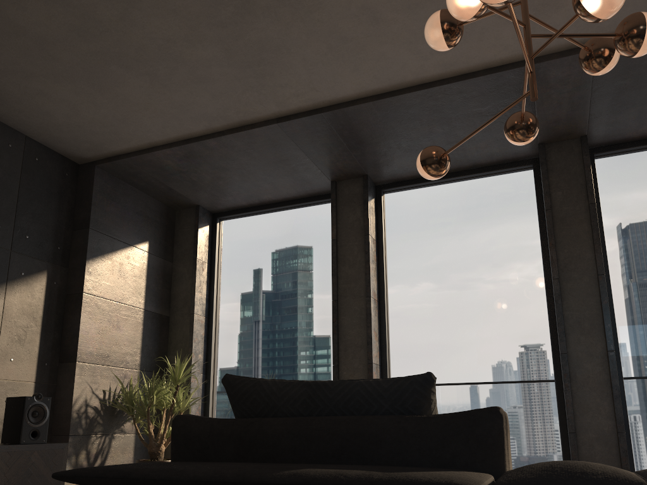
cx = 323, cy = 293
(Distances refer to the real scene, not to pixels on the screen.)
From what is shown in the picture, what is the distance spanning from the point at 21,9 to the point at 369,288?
10.8 feet

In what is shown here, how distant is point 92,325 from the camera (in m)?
4.91

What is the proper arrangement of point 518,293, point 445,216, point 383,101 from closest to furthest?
point 383,101
point 518,293
point 445,216

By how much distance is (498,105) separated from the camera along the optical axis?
13.8 ft

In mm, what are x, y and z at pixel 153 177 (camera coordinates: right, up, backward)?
(-1634, 1122, -5373)

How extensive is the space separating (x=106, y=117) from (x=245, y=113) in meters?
1.11

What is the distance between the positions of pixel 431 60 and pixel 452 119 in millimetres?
723

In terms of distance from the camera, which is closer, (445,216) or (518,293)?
(518,293)

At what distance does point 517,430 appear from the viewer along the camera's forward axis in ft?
15.2

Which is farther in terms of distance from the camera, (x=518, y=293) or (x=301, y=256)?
(x=301, y=256)

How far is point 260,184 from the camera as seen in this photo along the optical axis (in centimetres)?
554

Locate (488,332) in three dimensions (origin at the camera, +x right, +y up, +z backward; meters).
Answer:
(1.44, -0.34, -4.89)

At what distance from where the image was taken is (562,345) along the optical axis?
4.37 metres

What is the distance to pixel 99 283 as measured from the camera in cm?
503

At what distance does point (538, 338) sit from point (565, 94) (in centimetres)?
195

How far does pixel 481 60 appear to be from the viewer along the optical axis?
3.77 m

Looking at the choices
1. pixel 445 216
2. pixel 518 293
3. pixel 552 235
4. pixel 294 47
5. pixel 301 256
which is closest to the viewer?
pixel 294 47

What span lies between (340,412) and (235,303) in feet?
15.8

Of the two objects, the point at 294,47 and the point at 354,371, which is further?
the point at 354,371

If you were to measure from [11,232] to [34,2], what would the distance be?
6.26ft

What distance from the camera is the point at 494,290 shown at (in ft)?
16.2

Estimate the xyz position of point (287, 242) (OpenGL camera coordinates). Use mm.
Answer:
(-376, 542, -5873)

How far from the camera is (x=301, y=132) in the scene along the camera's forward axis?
4.58m
